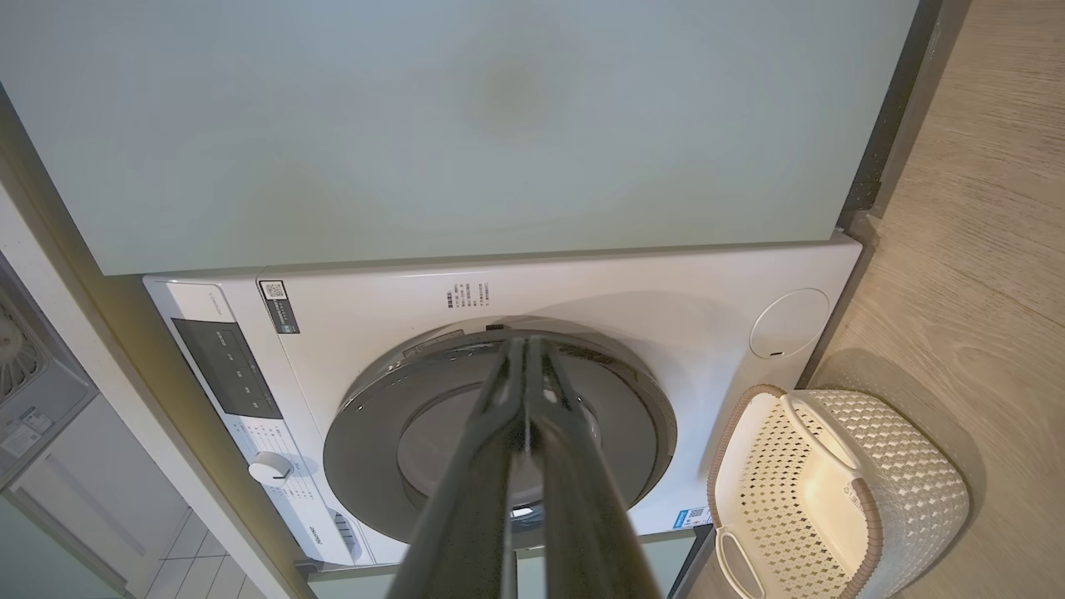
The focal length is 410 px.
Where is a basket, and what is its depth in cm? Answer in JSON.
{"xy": [907, 473], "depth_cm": 38.4}
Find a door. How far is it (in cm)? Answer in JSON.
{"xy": [632, 424], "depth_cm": 54.5}
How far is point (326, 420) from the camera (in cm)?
52.3
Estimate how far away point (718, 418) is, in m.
0.613
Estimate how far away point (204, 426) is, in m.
0.511
